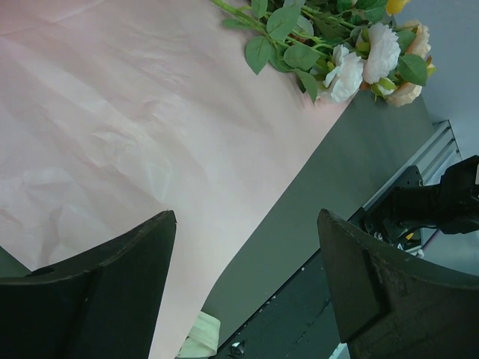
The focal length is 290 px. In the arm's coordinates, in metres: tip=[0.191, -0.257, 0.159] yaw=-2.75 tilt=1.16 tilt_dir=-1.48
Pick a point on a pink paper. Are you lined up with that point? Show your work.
Pink paper: pixel (137, 114)
Spot straight below the gripper: (158, 226)
Gap right in the image ≈ -0.027 m
Gap up in the image ≈ 0.100 m
Image right, in the arm's axes = (cos(yaw), sin(yaw)) = (cos(-2.75), sin(-2.75)) = (-0.924, -0.382)
Image up, in the arm's axes = (-sin(yaw), cos(yaw)) = (0.382, -0.924)
Move = gap right * image right + gap up * image up = -0.027 * (-0.924, -0.382) + 0.100 * (0.382, -0.924) = (0.063, -0.082) m
New position = tip + move = (0.191, -0.257) + (0.063, -0.082) = (0.254, -0.339) m
Distance to move = sqrt(0.063^2 + (-0.082)^2) = 0.103 m
Lined up (within 0.02 m)? 0.103 >= 0.02, so no
